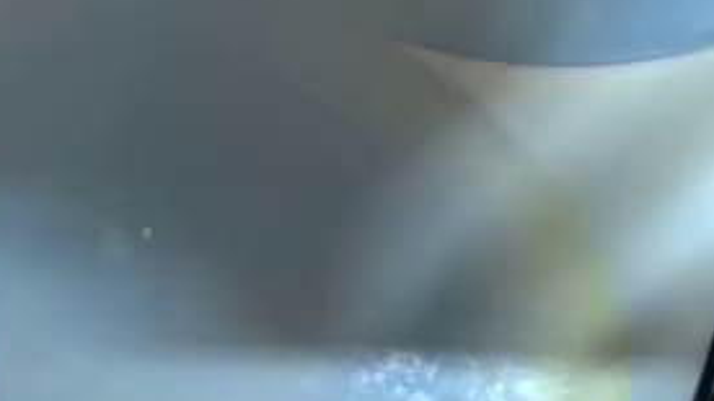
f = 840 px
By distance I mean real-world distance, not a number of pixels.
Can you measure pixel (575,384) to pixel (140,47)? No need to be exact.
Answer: 5 cm
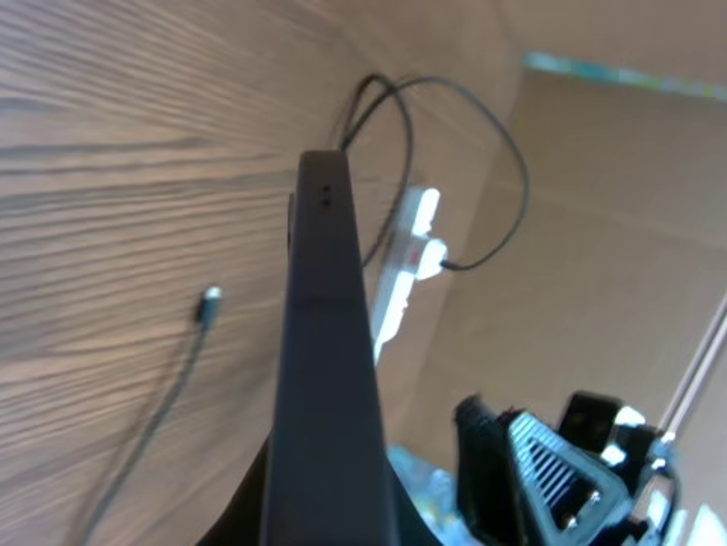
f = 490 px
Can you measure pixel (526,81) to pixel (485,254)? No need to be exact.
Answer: 33 cm
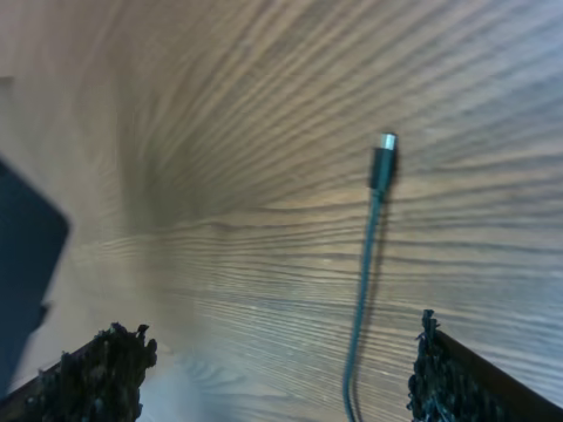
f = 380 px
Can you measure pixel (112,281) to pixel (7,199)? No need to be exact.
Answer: 49 cm
